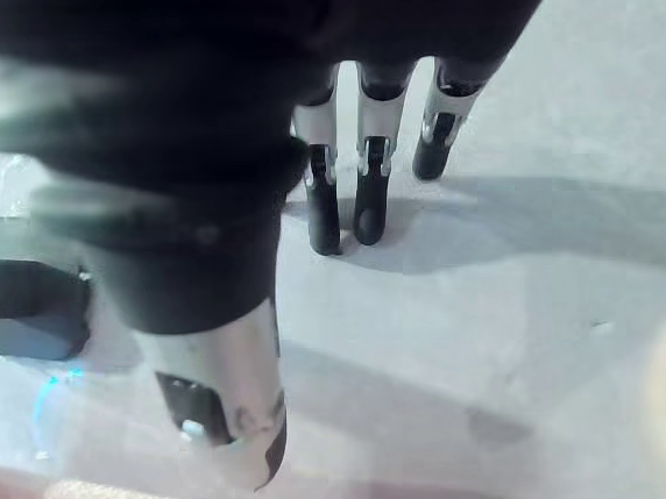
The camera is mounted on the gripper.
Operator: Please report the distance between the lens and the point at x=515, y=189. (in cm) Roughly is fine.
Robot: 16
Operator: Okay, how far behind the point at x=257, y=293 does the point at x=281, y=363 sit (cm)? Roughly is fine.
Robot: 10
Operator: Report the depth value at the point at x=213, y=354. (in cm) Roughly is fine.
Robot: 6
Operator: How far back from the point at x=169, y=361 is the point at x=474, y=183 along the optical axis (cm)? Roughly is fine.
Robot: 11
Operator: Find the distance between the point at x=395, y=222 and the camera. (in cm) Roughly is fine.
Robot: 17
